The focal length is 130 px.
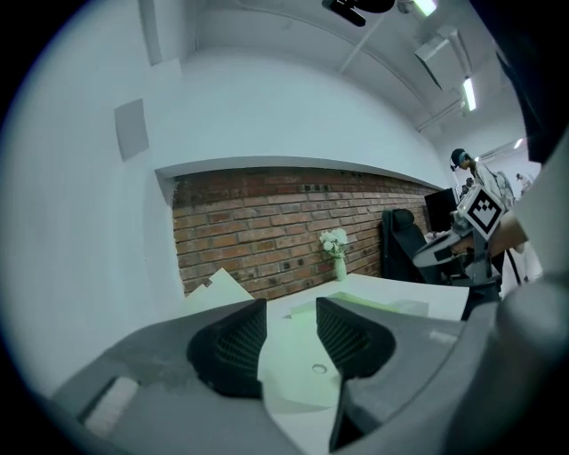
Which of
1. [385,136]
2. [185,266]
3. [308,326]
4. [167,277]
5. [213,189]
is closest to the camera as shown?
[308,326]

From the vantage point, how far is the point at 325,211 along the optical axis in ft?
2.537

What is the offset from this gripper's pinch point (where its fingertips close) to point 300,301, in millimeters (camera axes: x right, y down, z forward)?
(50, 248, 426)

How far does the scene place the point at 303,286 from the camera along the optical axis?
2.173 ft

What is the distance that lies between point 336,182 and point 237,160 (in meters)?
0.624

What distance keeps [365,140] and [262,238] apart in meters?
1.026

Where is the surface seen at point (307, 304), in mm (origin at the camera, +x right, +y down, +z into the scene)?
(66, 243, 413)

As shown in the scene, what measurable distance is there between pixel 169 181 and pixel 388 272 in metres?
1.409

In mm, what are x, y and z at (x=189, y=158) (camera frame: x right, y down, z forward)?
(-394, -295, 433)

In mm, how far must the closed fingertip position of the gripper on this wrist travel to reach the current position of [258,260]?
529

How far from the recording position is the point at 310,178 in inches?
30.49

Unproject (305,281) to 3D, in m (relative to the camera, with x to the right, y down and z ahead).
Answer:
(0.093, 0.259, 0.670)

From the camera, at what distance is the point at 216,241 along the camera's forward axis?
0.565 m

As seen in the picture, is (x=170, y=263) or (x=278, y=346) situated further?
(x=170, y=263)

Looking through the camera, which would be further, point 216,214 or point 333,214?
point 333,214

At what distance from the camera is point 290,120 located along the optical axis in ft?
2.006

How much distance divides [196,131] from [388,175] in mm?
1436

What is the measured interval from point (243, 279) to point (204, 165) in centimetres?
53.5

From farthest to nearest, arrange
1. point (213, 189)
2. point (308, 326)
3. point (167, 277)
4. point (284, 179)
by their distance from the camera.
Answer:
point (284, 179)
point (213, 189)
point (167, 277)
point (308, 326)

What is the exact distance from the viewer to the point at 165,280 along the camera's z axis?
0.393 meters

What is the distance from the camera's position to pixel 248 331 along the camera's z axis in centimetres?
7.1

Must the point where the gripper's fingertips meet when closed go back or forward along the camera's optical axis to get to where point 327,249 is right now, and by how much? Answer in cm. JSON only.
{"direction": "forward", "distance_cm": 50.5}

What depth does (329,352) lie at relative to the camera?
2.88 inches

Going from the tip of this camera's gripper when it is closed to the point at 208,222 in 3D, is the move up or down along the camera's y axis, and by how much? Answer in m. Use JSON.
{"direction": "up", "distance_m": 0.094}

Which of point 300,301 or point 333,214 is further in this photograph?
point 333,214

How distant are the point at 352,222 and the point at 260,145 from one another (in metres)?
0.700

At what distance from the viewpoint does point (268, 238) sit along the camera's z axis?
2.117 feet
